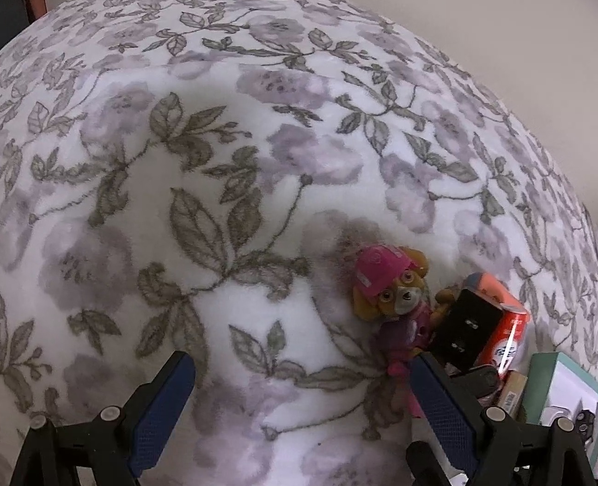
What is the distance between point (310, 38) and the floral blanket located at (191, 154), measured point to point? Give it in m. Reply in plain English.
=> From point (310, 38) to the floral blanket located at (191, 154) it is 0.191 m.
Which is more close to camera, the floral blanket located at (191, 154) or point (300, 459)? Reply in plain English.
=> Checking the floral blanket located at (191, 154) against point (300, 459), the one with less depth is point (300, 459).
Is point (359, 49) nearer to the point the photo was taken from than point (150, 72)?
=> No
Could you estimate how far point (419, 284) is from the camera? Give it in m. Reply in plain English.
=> From the look of it, point (419, 284) is 0.138 m from the camera.
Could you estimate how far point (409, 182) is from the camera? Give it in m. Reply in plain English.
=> The z-distance from the camera to point (409, 182) is 0.197 m.
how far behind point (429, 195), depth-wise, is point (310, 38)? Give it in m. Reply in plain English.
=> Relative to point (429, 195), point (310, 38) is further back by 0.043 m.
